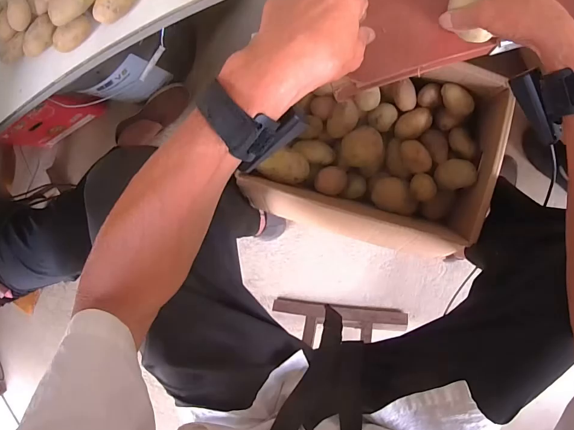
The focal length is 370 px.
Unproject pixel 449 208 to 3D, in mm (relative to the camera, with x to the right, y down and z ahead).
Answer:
(314, -9, 673)

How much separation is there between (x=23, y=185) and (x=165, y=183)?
0.995 m

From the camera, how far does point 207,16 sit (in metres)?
0.747

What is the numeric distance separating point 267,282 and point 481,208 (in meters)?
0.513

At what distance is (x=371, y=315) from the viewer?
802mm

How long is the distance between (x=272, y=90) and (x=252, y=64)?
26mm

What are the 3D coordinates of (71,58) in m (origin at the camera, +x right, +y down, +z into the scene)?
(-0.320, -0.215, 0.436)

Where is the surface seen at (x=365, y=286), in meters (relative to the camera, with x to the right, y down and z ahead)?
(0.175, 0.164, 0.817)

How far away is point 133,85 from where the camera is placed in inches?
25.90

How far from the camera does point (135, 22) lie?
41.8 centimetres

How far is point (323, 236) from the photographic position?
812 mm

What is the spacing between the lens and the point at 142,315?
0.288 meters

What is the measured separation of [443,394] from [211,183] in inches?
13.11

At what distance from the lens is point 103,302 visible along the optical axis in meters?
0.264

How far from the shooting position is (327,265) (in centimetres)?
82.6

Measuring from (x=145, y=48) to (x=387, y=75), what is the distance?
1.596 ft

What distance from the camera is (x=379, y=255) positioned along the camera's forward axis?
0.794m
